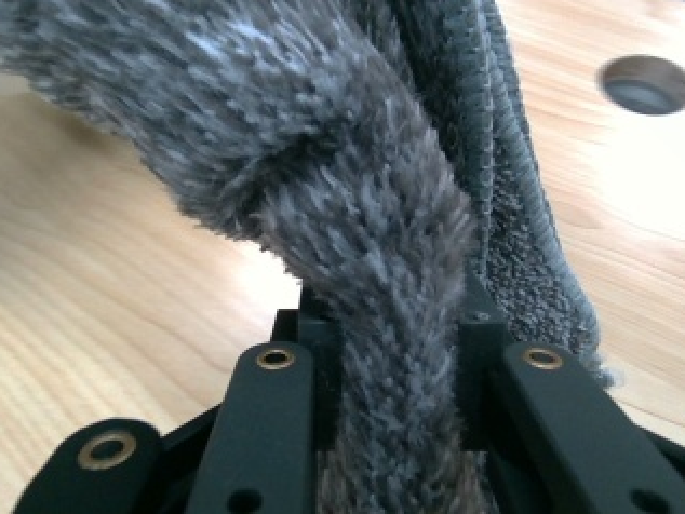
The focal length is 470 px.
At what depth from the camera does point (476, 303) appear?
82mm

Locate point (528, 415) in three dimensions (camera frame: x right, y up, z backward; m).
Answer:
(0.025, -0.021, -0.062)

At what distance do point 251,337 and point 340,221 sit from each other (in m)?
0.145

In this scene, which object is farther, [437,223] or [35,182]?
[35,182]

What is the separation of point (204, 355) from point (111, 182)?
12.4 centimetres

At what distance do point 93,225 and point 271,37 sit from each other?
21.8 cm

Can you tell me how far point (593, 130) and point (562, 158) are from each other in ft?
0.088

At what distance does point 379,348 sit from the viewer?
0.246ft

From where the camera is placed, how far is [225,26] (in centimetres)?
6.6

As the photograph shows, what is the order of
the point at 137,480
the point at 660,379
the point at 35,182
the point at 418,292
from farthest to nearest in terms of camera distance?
the point at 35,182 → the point at 660,379 → the point at 418,292 → the point at 137,480

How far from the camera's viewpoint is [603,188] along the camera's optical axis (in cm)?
22.9

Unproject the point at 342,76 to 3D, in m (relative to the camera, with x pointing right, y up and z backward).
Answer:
(0.000, 0.026, -0.068)

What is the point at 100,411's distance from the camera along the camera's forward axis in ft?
0.646

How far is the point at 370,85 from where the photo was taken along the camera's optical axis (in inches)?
2.74

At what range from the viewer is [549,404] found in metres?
0.062

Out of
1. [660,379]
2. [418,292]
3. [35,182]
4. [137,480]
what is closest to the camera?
[137,480]

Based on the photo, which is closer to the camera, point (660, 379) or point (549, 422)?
point (549, 422)

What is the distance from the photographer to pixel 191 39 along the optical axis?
67 mm

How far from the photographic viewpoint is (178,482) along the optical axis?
0.063 m

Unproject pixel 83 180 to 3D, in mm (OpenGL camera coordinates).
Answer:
(-147, 44, -265)

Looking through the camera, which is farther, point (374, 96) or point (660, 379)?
point (660, 379)

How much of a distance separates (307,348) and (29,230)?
0.784 ft

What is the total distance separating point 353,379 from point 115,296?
0.184m
